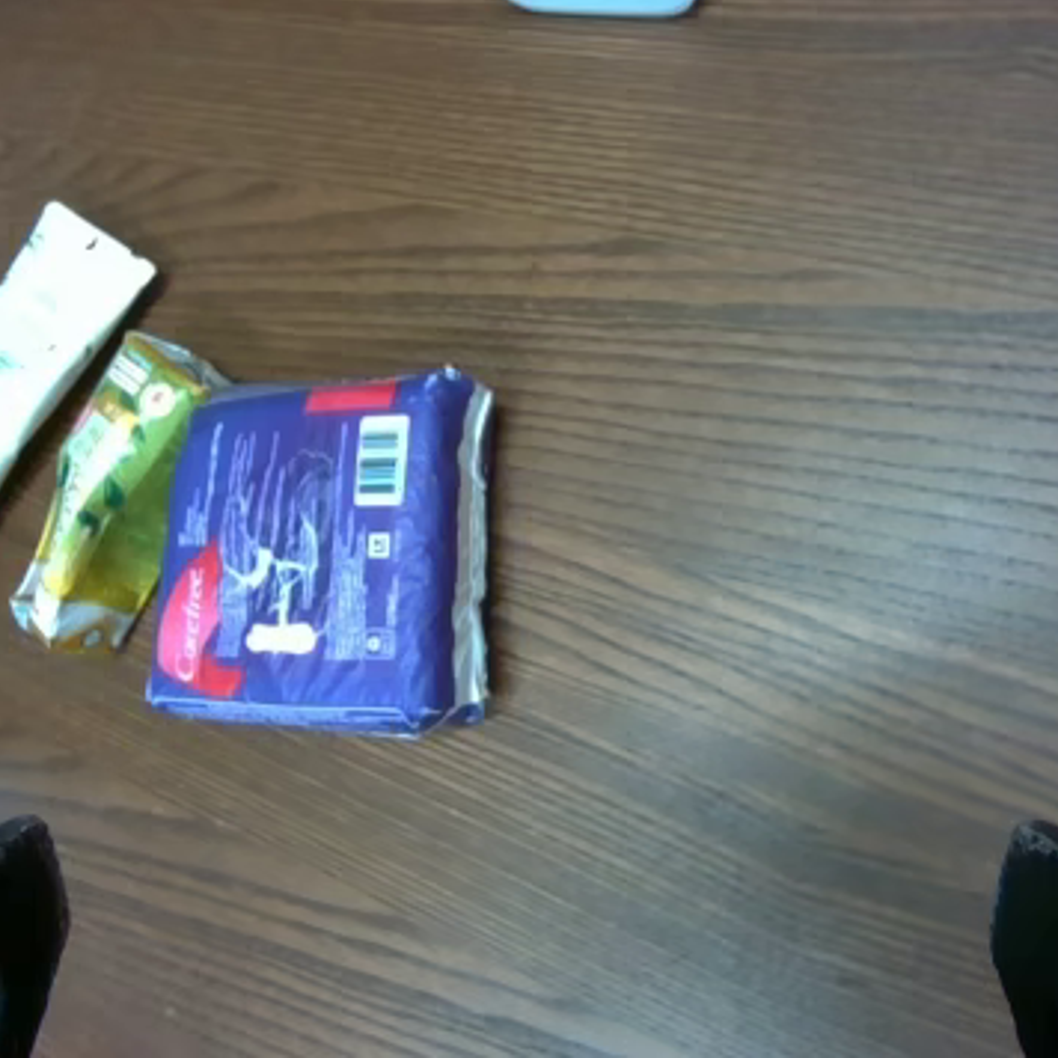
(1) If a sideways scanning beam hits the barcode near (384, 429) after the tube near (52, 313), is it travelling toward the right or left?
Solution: right
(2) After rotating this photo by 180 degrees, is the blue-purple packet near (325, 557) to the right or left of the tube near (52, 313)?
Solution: left
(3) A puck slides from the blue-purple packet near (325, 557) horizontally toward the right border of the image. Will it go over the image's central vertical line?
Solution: yes
